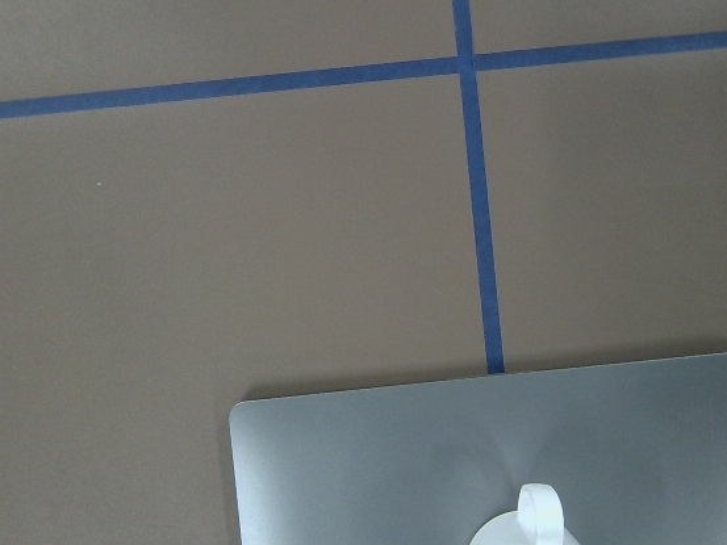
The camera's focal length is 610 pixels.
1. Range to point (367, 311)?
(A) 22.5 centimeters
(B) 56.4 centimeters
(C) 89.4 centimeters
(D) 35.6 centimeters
(D)
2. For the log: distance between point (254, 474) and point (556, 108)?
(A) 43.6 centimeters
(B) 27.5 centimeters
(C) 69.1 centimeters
(B)
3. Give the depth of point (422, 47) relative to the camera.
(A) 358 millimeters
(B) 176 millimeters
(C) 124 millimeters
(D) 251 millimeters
(A)
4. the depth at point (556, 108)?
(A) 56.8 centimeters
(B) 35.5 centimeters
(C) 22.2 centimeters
(B)
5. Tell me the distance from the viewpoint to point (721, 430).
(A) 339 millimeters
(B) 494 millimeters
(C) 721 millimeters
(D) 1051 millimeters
(A)
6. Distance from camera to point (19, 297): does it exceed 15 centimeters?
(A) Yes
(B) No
(A)
